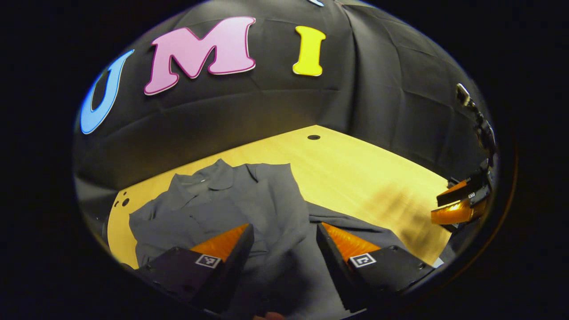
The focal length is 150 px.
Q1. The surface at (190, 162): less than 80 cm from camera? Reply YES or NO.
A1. YES

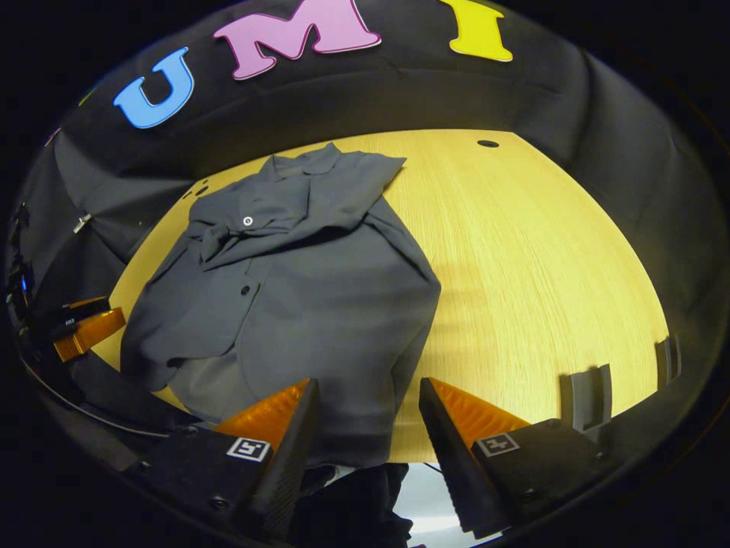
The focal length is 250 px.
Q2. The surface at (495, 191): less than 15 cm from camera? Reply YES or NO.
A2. NO

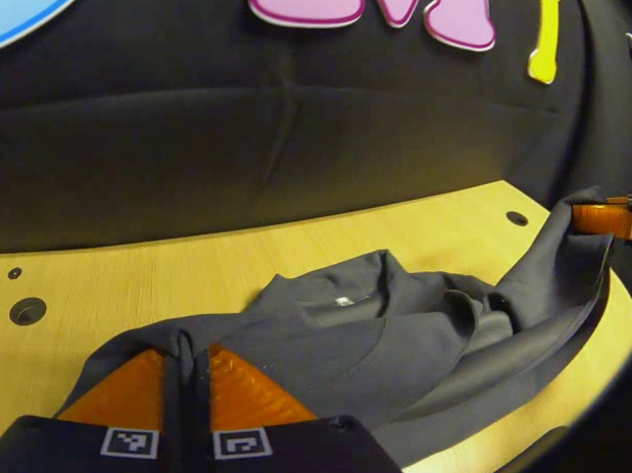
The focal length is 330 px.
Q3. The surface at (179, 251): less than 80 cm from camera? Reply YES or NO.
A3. YES

